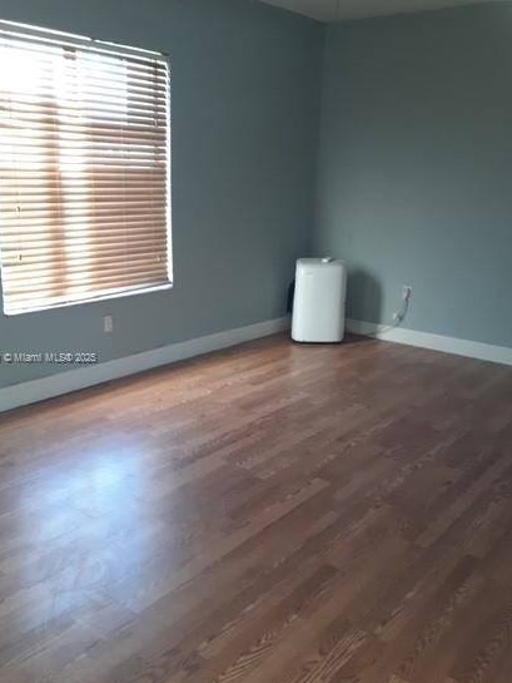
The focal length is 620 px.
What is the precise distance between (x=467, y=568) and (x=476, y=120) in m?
3.39

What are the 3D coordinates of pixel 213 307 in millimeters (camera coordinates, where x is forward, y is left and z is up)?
(4675, 322, 254)

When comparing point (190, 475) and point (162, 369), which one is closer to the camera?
point (190, 475)

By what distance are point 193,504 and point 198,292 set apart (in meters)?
2.25

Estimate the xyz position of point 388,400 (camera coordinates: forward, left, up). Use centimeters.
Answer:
(376, -81, -36)

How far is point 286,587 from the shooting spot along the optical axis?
203cm

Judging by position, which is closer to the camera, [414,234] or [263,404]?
[263,404]

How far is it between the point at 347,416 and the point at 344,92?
2.91 m

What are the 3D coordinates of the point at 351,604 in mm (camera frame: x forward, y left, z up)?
(1963, -306, -845)

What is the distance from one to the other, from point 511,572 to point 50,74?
3.24m

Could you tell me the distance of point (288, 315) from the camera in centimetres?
542

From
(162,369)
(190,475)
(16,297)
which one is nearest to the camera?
(190,475)

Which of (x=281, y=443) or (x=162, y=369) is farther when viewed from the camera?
(x=162, y=369)

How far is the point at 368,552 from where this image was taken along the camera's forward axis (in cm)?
224

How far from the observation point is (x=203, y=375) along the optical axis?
415 centimetres

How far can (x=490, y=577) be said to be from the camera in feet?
6.95

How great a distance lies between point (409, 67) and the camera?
15.3ft

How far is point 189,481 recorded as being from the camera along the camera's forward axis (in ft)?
8.88

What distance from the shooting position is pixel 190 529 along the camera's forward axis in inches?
92.2

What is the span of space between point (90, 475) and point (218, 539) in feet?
2.53

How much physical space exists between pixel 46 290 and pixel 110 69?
4.41 ft

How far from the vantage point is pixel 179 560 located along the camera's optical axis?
215 centimetres

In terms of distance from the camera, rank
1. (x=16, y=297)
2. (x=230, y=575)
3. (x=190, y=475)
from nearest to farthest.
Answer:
(x=230, y=575) → (x=190, y=475) → (x=16, y=297)
